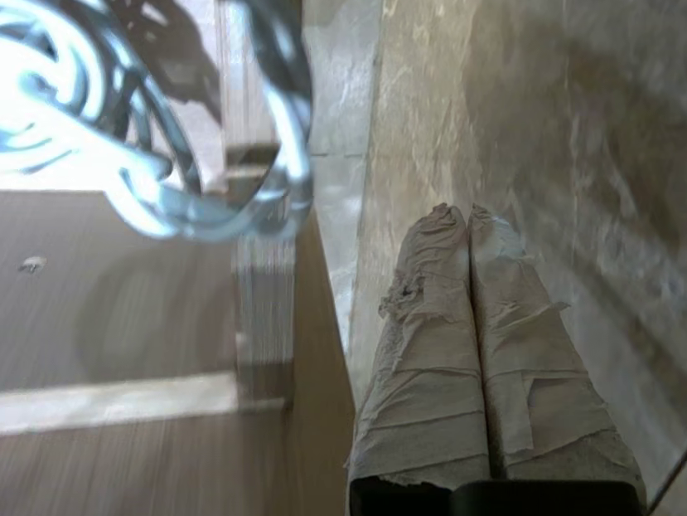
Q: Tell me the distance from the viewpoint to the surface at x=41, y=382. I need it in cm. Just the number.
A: 19.3
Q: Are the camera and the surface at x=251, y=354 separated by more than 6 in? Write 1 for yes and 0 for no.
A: 1
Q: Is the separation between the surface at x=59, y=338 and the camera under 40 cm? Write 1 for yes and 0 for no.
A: 1
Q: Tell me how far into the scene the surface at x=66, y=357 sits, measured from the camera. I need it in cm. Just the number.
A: 20.2
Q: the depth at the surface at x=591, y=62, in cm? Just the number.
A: 18.4
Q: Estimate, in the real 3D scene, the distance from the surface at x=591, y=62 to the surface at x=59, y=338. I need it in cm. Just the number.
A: 21.7
